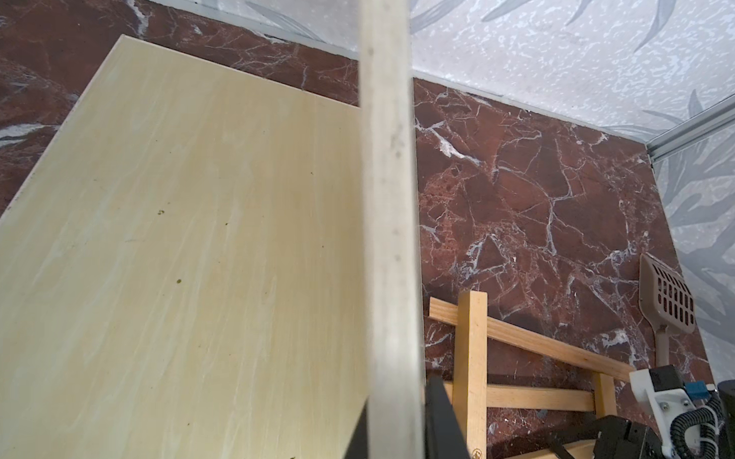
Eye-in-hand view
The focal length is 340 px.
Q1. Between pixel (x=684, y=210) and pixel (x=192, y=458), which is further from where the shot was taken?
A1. pixel (x=684, y=210)

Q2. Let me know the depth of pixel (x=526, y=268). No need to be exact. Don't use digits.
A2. forty-four centimetres

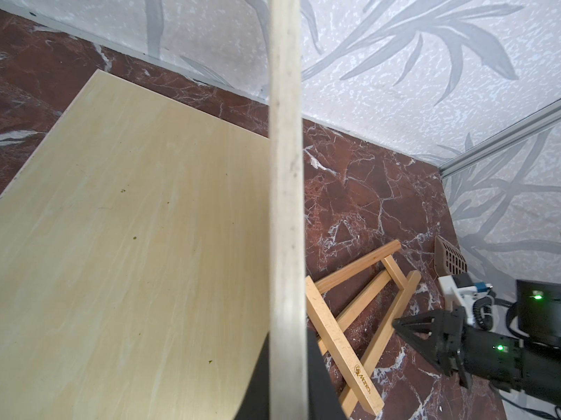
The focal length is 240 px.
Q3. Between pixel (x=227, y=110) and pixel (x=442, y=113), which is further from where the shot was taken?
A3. pixel (x=442, y=113)

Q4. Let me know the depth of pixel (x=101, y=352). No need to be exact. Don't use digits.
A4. twenty-four centimetres

